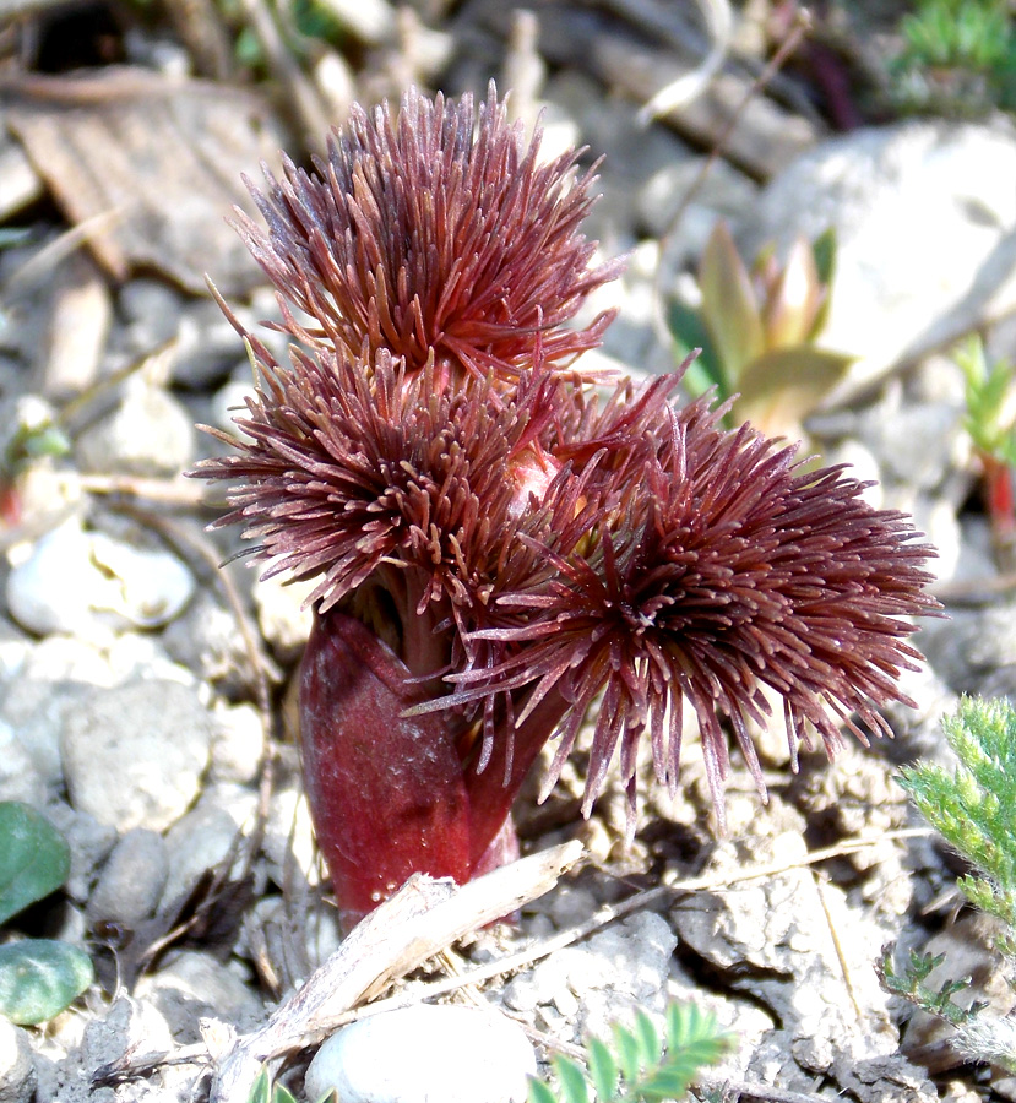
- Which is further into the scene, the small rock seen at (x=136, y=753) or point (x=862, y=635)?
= small rock seen at (x=136, y=753)
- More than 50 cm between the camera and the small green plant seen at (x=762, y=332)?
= No.
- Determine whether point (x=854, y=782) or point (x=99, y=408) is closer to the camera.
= point (x=854, y=782)
